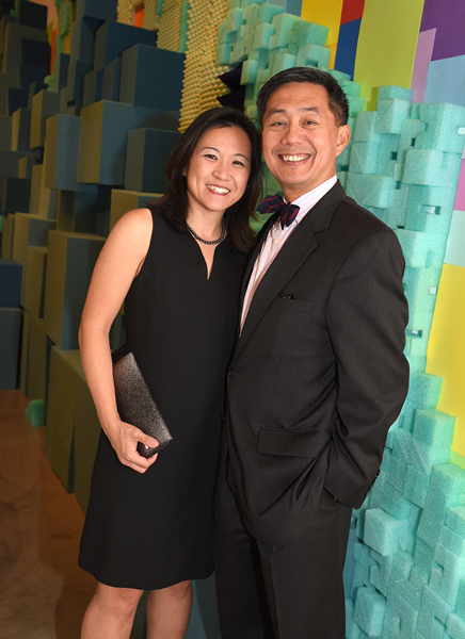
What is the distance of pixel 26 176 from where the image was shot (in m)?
5.51

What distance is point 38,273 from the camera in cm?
403

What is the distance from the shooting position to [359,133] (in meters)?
1.65

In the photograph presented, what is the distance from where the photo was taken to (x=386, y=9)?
1716 millimetres

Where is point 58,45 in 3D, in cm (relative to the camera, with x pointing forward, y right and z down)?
(525, -145, -228)

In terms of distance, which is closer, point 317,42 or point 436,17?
point 436,17

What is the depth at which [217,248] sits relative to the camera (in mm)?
1668

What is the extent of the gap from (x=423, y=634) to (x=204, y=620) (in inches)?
29.9

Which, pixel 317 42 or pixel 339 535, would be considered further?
pixel 317 42

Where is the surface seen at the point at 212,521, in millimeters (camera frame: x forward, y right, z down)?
(1695, -53, 542)

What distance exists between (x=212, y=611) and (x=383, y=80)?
5.35ft

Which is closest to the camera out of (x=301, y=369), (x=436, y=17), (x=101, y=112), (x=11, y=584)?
(x=301, y=369)

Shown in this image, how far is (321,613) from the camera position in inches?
52.1

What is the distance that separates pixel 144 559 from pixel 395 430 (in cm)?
72

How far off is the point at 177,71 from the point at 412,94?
1.89 meters

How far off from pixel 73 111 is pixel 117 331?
187 cm

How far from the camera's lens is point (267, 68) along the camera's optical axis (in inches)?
87.3

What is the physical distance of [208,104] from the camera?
2.68m

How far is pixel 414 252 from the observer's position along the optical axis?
147 centimetres

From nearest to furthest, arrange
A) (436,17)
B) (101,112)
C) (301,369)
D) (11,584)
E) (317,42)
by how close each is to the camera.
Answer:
(301,369), (436,17), (317,42), (11,584), (101,112)

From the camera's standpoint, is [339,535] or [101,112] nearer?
[339,535]

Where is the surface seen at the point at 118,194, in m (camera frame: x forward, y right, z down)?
(2.81, -0.51, -0.56)

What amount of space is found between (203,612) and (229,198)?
4.20 ft
